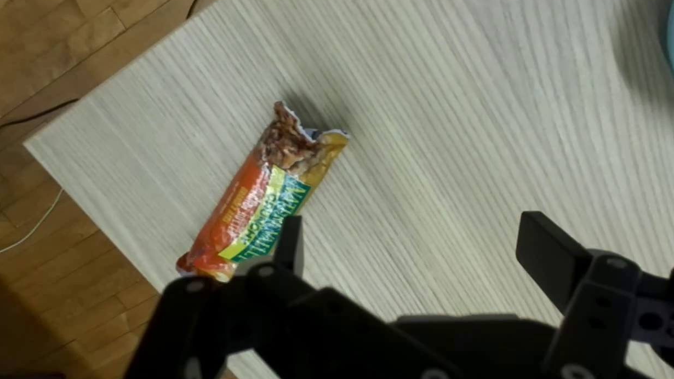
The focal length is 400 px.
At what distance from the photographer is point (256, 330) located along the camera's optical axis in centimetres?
10.7

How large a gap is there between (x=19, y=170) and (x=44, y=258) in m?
0.252

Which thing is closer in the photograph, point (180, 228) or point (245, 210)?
point (245, 210)

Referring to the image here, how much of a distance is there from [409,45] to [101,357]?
1374mm

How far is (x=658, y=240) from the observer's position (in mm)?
261

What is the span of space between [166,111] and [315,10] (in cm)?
10.4

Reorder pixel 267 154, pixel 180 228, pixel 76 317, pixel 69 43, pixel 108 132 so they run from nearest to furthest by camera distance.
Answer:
1. pixel 267 154
2. pixel 108 132
3. pixel 180 228
4. pixel 69 43
5. pixel 76 317

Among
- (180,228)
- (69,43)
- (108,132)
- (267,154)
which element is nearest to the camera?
(267,154)

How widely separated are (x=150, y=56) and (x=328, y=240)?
0.152 metres

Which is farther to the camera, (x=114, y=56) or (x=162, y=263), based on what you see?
(x=114, y=56)

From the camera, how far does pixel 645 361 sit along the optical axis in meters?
0.295

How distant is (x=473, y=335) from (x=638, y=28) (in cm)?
22.1

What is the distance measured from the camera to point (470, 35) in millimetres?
219

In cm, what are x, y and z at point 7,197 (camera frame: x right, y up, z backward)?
(-85.8, -2.2, -103.9)

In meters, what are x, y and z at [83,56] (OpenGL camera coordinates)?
(-0.581, 0.305, -0.911)

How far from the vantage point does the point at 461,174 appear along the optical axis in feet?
0.809

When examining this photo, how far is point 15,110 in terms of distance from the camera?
95.9 centimetres

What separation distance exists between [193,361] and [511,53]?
0.218 meters

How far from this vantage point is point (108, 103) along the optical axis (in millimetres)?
232

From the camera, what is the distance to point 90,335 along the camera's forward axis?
3.886ft

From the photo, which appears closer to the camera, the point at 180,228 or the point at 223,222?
the point at 223,222

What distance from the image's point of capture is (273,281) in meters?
0.107

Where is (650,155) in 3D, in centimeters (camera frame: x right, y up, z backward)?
(18.9, 2.0, -24.2)
